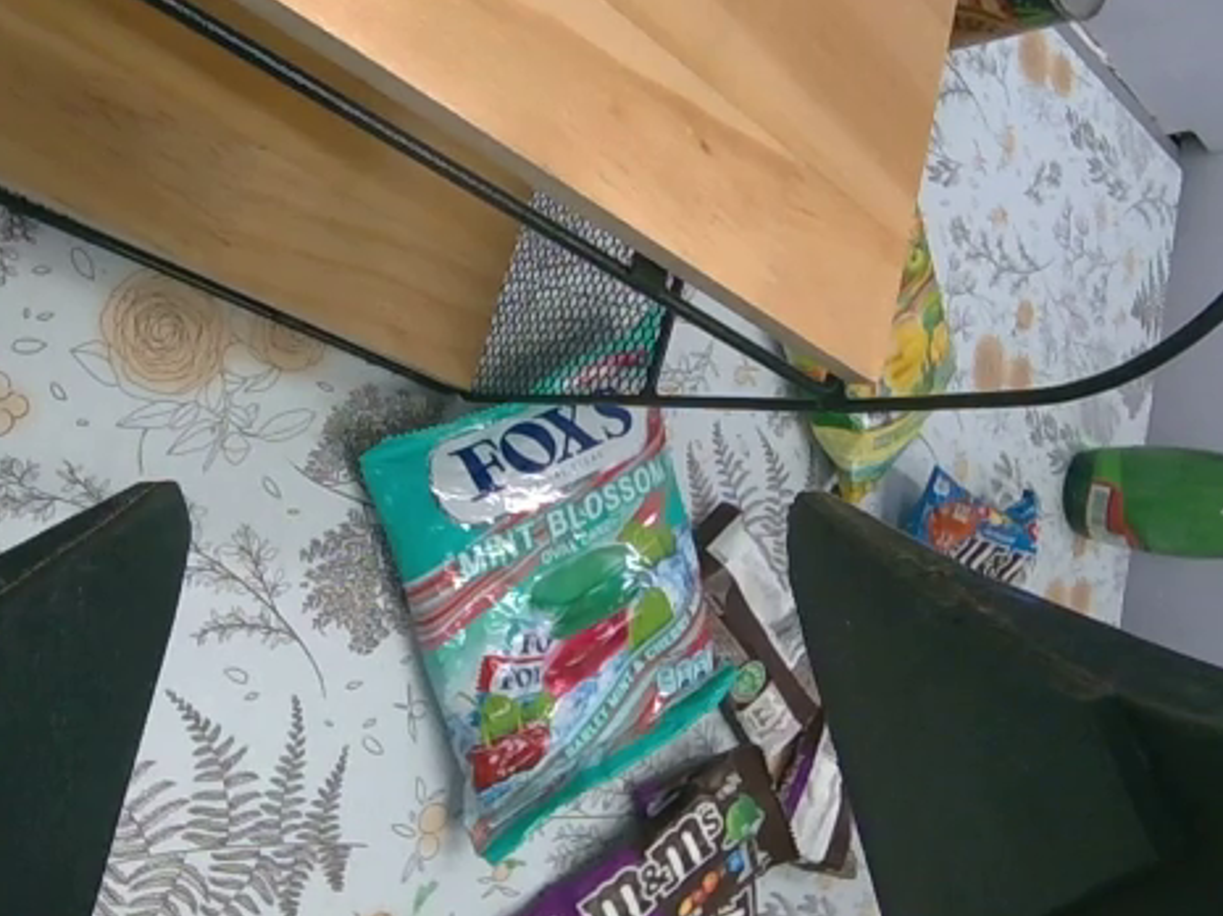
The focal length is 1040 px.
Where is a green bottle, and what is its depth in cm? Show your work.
Position in the image: (1176, 501)
Edge pixels: (1204, 557), (1215, 453)
Size in pixels = sqrt((1215 - 1204)^2 + (557 - 453)^2) = 105 px
Actual size: about 6.4 cm
Distance from the camera = focal length * actual size / size in pixels = 1040 * 6.4 / 105 = 63.4 cm
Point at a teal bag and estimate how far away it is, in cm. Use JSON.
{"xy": [540, 533], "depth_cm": 36.4}
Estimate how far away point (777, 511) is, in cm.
48.8
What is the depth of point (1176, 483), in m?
0.624
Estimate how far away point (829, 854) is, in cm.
47.4
